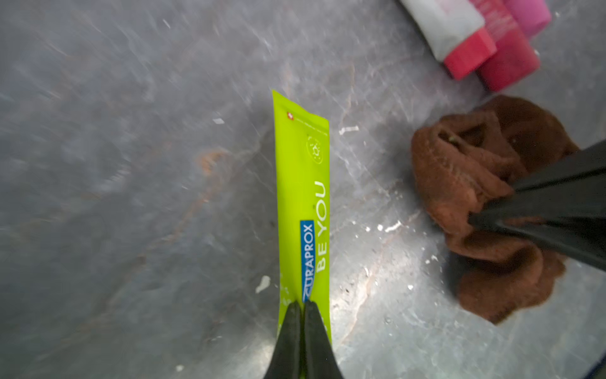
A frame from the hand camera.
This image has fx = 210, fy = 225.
The cloth at (465, 171): less than 0.3 m from camera? Yes or no?
yes
How far does the lime-green toothpaste tube at (303, 196) lie from the point of view of this shot? Use meters. A rough figure will do.
0.10 m
How far does the camera sit from the spot at pixel (228, 337)? Use meters. A rough figure will do.
0.13 m
depth of the spot at pixel (449, 204)
Use meters. A rough figure will do.
0.13 m
